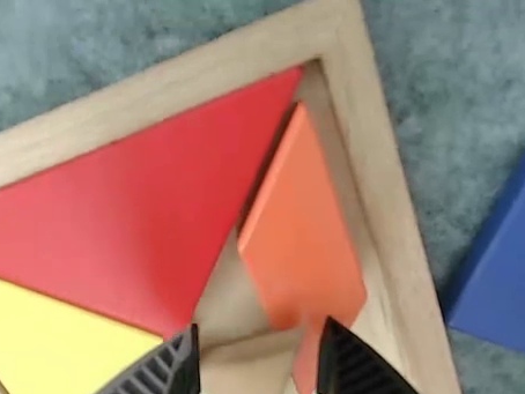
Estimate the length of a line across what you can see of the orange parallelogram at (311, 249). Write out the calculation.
Physical size: about 2.4 cm
Edges: (248, 270), (352, 236)
Apparent size = sqrt((352 - 248)^2 + (270 - 236)^2) = 109 px
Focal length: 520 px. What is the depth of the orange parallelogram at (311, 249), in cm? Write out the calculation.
Depth = focal length * physical size / apparent size = 520 * 2.4 / 109 = 11.4 cm
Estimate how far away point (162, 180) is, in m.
0.109
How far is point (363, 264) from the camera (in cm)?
12.5
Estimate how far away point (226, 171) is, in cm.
10.9
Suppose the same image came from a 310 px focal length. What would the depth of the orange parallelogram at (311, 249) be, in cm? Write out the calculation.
Depth = focal length * physical size / apparent size = 310 * 2.4 / 109 = 6.8 cm
